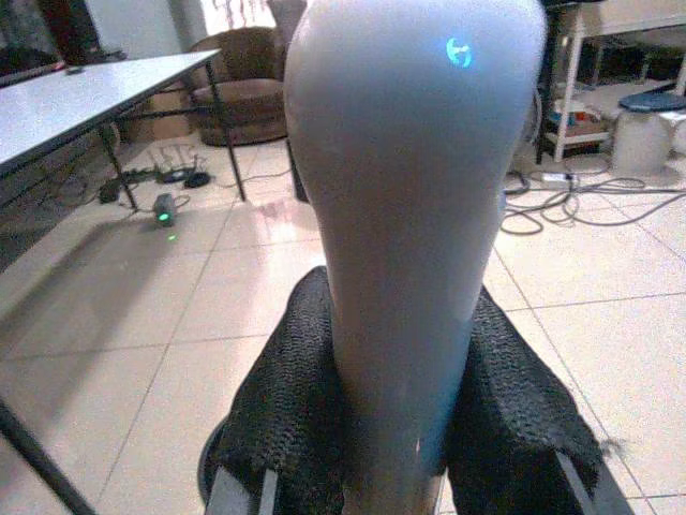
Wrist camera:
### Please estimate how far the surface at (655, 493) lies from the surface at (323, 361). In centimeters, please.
About 96.7 centimeters apart.

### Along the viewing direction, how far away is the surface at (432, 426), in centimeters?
It's 6.4 centimeters away.

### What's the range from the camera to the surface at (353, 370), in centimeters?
Its depth is about 6.1 centimeters.

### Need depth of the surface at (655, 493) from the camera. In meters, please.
Maybe 0.763 meters.

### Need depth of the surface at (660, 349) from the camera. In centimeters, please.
Roughly 100.6 centimeters.

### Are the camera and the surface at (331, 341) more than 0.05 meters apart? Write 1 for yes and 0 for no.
1

